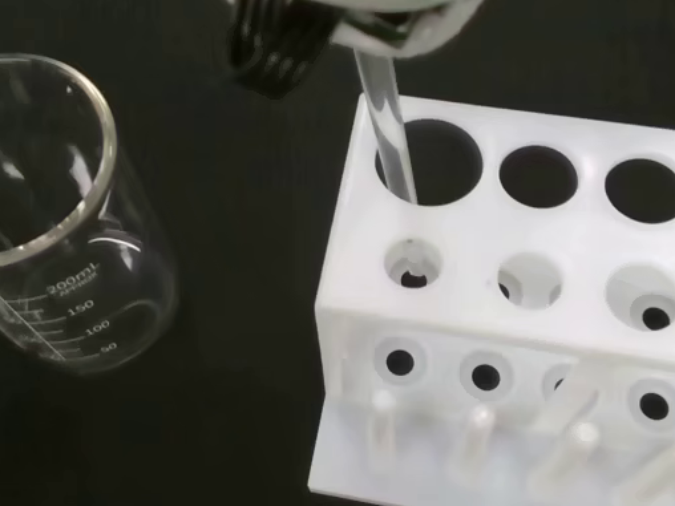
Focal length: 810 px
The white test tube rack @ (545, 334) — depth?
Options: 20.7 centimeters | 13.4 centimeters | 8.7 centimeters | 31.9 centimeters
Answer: 20.7 centimeters
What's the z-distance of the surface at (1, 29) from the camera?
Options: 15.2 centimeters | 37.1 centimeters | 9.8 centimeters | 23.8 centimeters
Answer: 37.1 centimeters
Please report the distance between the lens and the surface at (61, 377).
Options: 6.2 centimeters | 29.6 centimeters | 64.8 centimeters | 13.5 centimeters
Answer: 29.6 centimeters
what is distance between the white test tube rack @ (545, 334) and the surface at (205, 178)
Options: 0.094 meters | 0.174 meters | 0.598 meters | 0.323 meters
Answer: 0.174 meters
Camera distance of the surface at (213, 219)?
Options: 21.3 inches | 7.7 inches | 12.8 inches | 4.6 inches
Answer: 12.8 inches
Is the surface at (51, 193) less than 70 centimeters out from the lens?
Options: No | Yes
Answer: Yes
